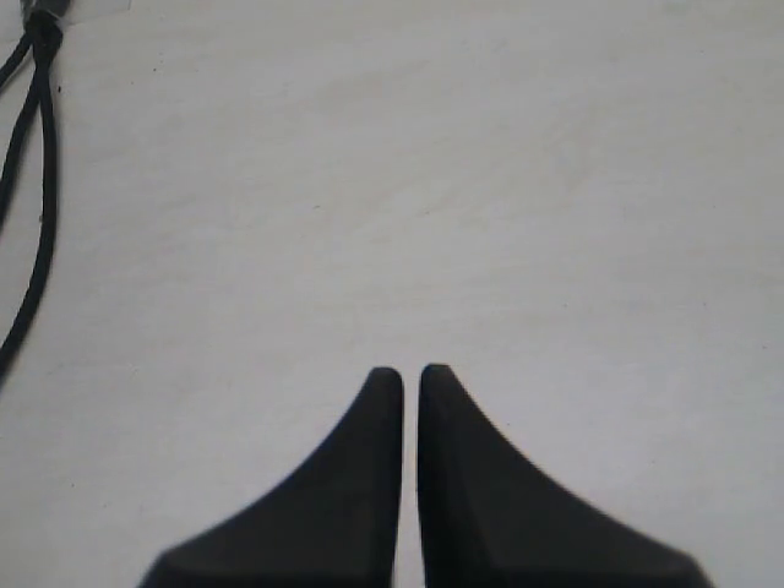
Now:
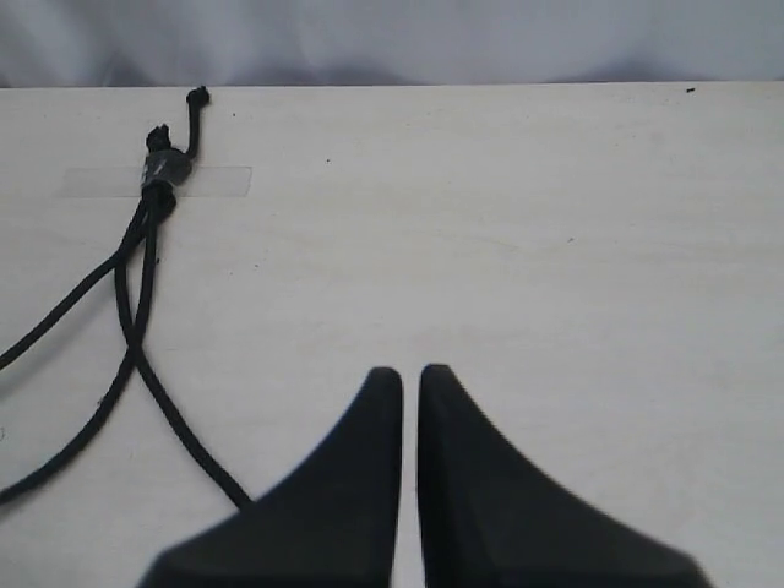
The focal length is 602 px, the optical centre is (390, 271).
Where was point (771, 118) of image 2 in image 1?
out of view
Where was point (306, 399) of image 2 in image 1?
[227, 172]
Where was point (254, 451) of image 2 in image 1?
[187, 224]
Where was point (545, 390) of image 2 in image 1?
[446, 110]
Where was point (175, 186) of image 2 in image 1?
[59, 17]
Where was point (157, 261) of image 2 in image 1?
[57, 89]
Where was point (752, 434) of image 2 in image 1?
[638, 98]
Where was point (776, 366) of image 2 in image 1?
[658, 36]
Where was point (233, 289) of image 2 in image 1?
[137, 96]
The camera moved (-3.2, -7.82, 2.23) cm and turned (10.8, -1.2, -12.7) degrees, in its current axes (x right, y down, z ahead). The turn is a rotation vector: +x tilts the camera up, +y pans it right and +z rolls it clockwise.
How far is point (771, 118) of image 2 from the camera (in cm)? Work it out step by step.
In image 1: out of view, so can't triangulate
Depth ≈ 44.0 cm
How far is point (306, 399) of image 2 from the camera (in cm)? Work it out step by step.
In image 1: (227, 172)
Lens distortion: small
Corrected for the turn = (227, 172) rotated by (-10.8, 1.2, 12.7) degrees = (256, 255)
Parallax in y = 255 − 399 = -144 px
Pixels from centre = 255 − 271 = -16 px
Depth = (focal length × move down − pixels from centre × move ahead) ÷ parallax = (602 × (-7.82) − (-16) × 2.23) ÷ (-144) = (-4707.64 − (-35.68)) ÷ (-144) = -4671.96 ÷ (-144) = 32.4 cm
